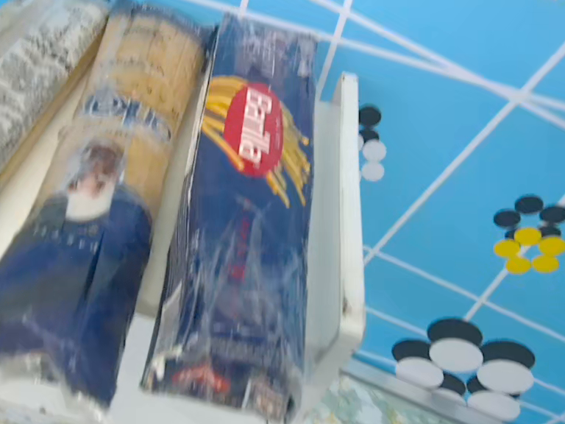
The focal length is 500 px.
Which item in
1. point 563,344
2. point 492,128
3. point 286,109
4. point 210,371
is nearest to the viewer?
point 210,371

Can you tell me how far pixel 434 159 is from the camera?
47.2 cm

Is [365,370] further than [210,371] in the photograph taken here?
Yes

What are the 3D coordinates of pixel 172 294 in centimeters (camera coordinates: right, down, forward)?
(-4.6, 3.2, 19.9)

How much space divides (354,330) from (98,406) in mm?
114

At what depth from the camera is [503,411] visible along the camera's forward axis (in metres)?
0.654

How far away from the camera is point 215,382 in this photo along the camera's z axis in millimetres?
190

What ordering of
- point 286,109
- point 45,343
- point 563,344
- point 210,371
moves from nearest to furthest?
point 45,343
point 210,371
point 286,109
point 563,344

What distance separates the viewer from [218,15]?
0.435 m

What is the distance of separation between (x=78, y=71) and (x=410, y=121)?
27.7 cm

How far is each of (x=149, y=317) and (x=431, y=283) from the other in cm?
38.9

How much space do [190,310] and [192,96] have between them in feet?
0.598

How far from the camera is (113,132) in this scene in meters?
0.255

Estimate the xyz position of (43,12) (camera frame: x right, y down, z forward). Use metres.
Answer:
(-0.161, -0.127, 0.318)

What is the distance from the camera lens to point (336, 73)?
0.445 meters

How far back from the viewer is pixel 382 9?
0.405 m

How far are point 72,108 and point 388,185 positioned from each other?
0.304 metres

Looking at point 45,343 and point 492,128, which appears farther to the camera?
point 492,128

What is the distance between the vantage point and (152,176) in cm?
25.6

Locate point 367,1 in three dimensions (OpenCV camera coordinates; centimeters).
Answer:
(5.9, -14.7, 40.3)

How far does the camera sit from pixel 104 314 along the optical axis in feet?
0.617

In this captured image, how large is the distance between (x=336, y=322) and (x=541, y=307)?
367 millimetres

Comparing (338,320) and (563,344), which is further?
(563,344)
